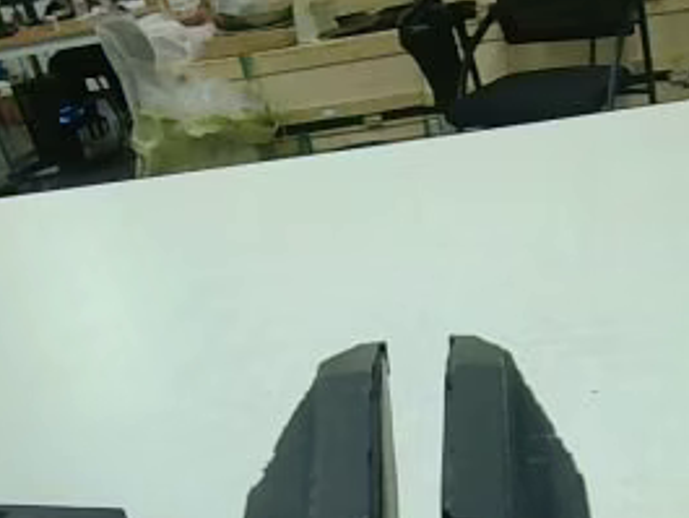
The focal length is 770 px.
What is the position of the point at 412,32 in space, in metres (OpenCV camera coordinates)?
(0.205, -0.656, 2.411)

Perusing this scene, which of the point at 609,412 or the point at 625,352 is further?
the point at 625,352

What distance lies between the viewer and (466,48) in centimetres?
248.0

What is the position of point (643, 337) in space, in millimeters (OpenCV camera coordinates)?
(130, 33, 325)

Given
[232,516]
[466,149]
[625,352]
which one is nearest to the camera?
[232,516]

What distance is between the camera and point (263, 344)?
1.300ft

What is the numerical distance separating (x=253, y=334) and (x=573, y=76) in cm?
217.1

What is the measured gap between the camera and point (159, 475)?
0.31 metres

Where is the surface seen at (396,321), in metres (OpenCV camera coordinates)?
(0.026, 0.031, 0.391)

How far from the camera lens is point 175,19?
3.16 meters

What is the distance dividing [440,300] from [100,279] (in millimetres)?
257

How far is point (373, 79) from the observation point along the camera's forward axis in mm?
2855

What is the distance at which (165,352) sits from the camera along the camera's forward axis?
16.30 inches

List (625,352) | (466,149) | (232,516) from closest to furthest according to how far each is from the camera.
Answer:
1. (232,516)
2. (625,352)
3. (466,149)

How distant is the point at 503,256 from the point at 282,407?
6.62 inches

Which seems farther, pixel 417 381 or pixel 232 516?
pixel 417 381

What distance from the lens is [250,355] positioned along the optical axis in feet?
1.28

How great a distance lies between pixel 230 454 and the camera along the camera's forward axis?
1.015 ft

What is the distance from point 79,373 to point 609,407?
27.0 centimetres

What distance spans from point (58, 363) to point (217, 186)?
0.997ft

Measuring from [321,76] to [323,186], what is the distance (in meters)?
2.33

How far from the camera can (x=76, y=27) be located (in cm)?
354.1
